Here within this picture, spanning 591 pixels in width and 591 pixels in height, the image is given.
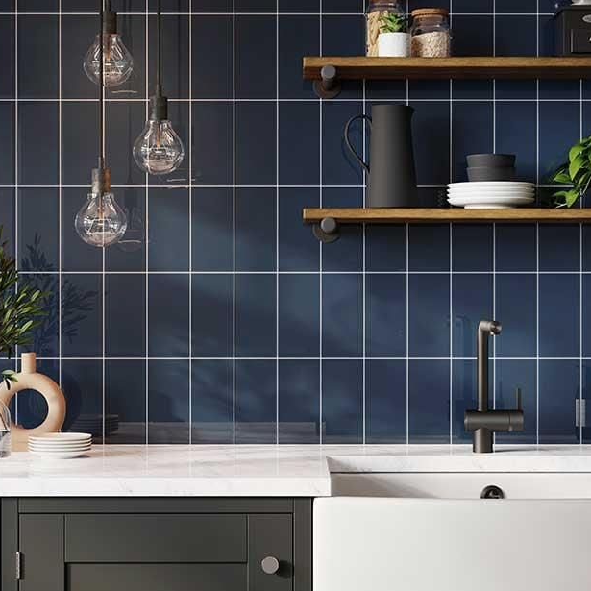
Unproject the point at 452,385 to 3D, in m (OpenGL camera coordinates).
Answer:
(0.43, -0.25, -2.79)

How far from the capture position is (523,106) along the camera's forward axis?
2.80 meters

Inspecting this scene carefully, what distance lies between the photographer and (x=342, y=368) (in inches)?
110

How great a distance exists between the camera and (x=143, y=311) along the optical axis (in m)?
2.79

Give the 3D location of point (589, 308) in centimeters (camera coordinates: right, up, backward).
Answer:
(80, -4, -279)

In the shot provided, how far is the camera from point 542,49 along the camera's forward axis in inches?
110

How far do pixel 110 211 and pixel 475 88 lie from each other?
3.43 ft

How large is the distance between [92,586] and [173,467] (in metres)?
0.32

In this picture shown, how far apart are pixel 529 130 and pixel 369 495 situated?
3.56 ft

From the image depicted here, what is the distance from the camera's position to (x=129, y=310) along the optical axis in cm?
279

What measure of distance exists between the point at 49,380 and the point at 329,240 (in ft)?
2.73

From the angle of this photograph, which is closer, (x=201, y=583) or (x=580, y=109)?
(x=201, y=583)

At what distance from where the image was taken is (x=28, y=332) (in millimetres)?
2784

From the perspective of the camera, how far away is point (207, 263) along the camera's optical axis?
2792mm

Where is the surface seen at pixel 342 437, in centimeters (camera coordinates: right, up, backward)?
(13, -39, -277)

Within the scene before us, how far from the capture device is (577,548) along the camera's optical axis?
6.99 feet

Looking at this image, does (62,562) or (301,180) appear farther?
(301,180)

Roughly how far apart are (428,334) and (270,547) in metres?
0.86

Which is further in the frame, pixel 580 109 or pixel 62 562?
pixel 580 109

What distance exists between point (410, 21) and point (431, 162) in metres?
0.39

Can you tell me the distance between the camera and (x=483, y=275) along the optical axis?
2.79m
